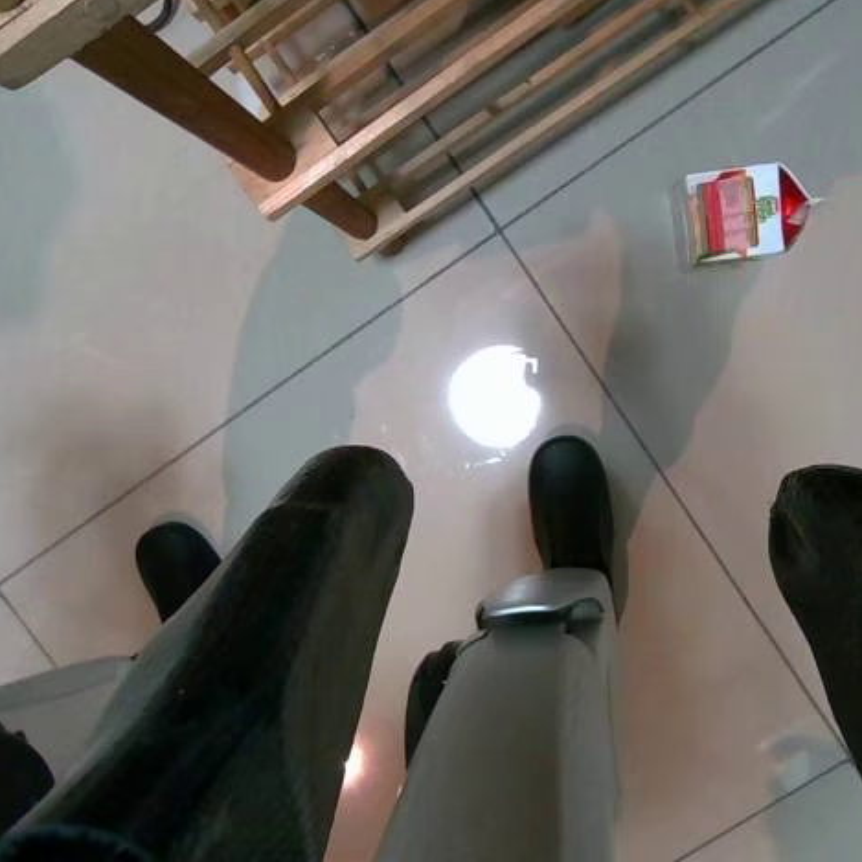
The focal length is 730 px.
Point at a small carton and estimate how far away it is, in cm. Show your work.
Location: (743, 210)
Edge pixels: (684, 221), (815, 202)
Apparent size = √((815 − 684)² + (221 − 202)²) = 132 px
True size ≈ 10.6 cm
Depth = focal length × true size ÷ apparent size = 730 × 10.6 ÷ 132 = 58.6 cm
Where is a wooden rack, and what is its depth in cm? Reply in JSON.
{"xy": [478, 70], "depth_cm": 39.0}
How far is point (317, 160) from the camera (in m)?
0.39
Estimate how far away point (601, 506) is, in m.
0.66
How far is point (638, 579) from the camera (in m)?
0.68
